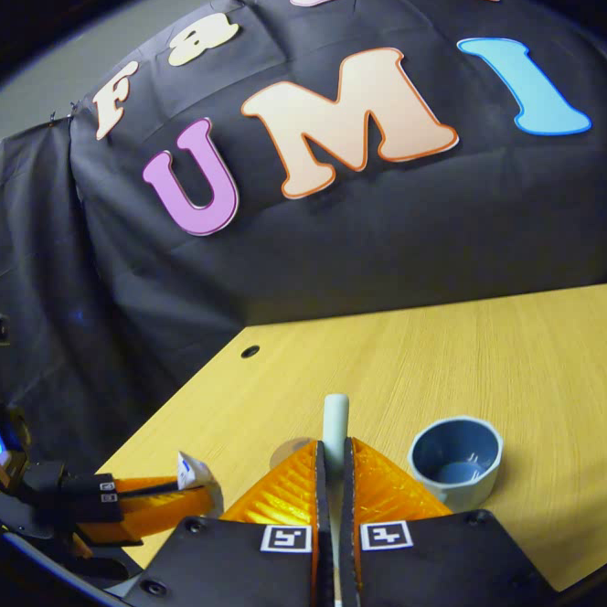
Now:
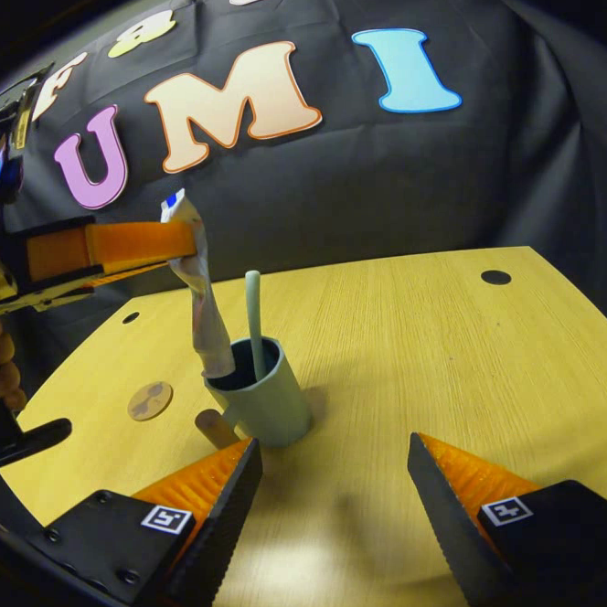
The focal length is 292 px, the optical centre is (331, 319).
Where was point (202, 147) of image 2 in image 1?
[326, 169]
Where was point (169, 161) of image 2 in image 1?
[289, 184]
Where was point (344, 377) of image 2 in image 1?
[521, 437]
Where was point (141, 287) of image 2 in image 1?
[256, 315]
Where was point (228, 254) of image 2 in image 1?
[362, 288]
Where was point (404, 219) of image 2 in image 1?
[550, 252]
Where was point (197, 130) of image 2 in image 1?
[317, 149]
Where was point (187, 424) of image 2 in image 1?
hidden
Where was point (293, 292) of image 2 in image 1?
[443, 337]
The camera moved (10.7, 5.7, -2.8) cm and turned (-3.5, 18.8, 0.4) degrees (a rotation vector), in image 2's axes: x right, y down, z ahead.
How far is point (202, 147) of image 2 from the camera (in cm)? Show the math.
Same point in image 1: (326, 169)
Lens distortion: too large to triangulate
Estimated depth: about 47.3 cm
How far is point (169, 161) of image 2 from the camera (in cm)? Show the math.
Same point in image 1: (289, 184)
Lens distortion: too large to triangulate
Estimated depth: about 48.5 cm
